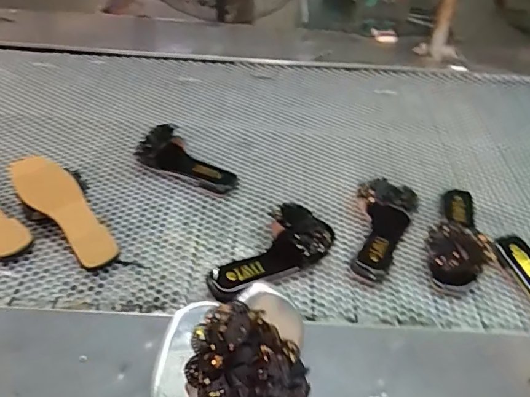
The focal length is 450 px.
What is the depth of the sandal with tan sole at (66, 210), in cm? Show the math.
Opposite edges: (20, 158), (115, 258)
Actual size ≈ 23.3 cm
Size in pixels = √((115 - 20)² + (258 - 158)²) = 138 px
Distance = focal length × actual size / size in pixels = 450 × 23.3 / 138 = 76.0 cm
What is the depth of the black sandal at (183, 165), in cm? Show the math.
Opposite edges: (147, 133), (224, 194)
Actual size ≈ 19.3 cm
Size in pixels = √((224 - 147)² + (194 - 133)²) = 98 px
Distance = focal length × actual size / size in pixels = 450 × 19.3 / 98 = 88.6 cm
